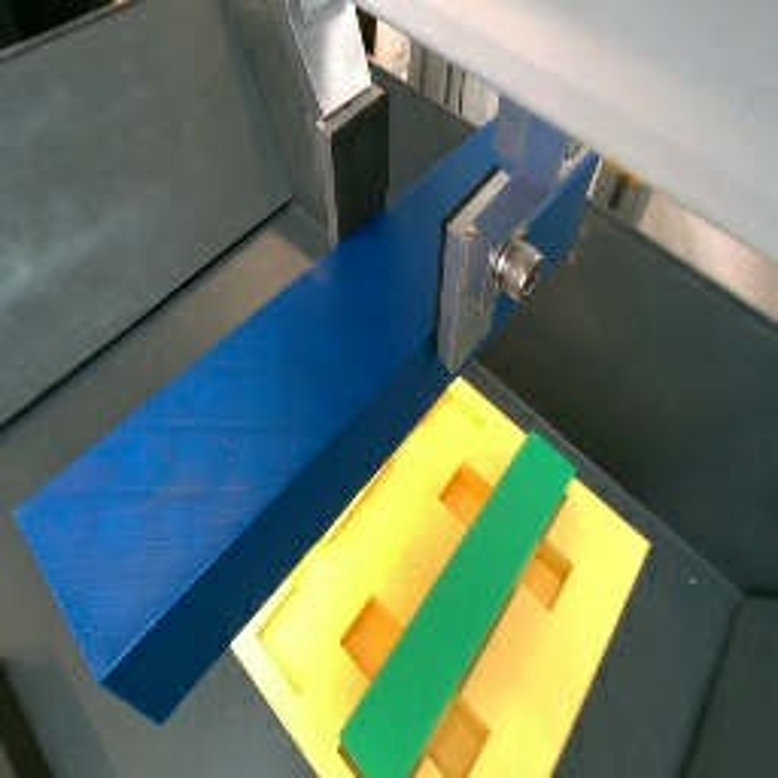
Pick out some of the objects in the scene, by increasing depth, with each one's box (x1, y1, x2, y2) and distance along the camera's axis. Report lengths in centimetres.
green rectangular bar: [340, 435, 574, 778], 25.6 cm
yellow board with slots: [234, 380, 647, 778], 30.7 cm

